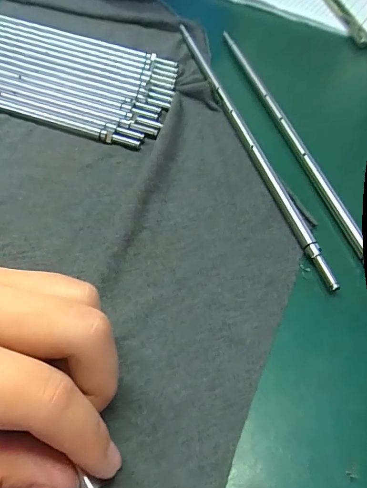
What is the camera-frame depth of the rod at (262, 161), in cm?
25.4
